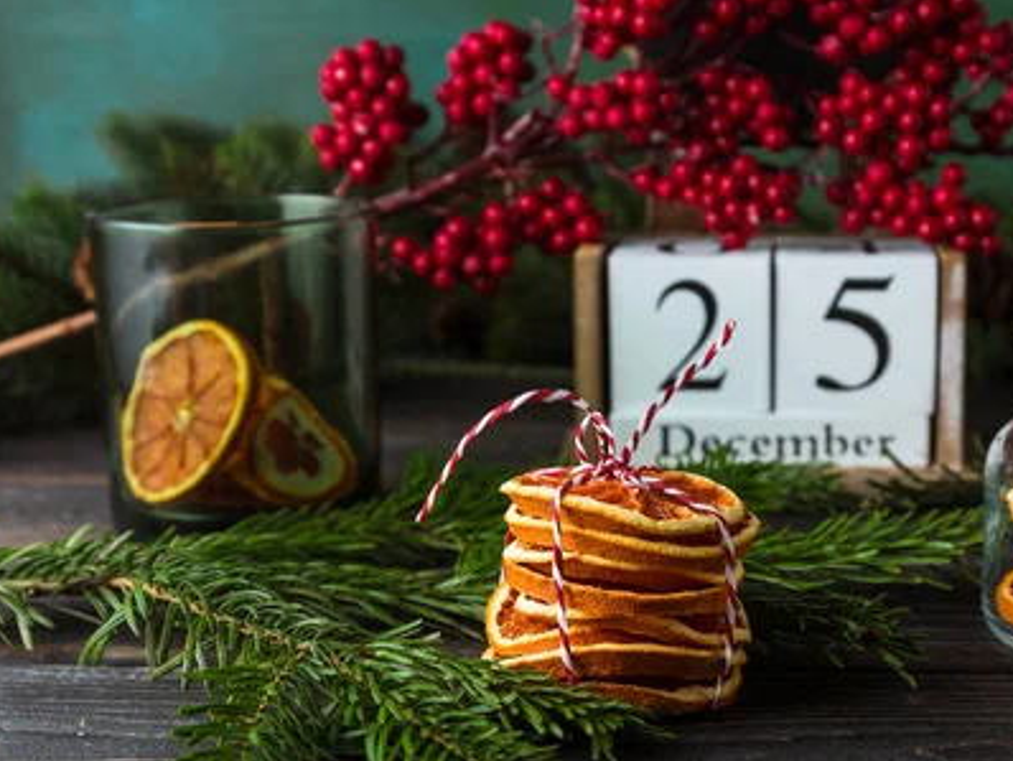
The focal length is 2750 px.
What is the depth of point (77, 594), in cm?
72.4
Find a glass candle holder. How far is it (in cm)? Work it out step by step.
Pixel: (235, 357)
Opposite edges: (222, 525), (245, 202)
Apparent size = sqrt((245 - 222)^2 + (525 - 202)^2) = 324 px
Actual size ≈ 9.1 cm
Depth = focal length * actual size / apparent size = 2750 * 9.1 / 324 = 77.2 cm
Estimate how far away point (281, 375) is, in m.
0.781
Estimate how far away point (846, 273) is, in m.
0.857
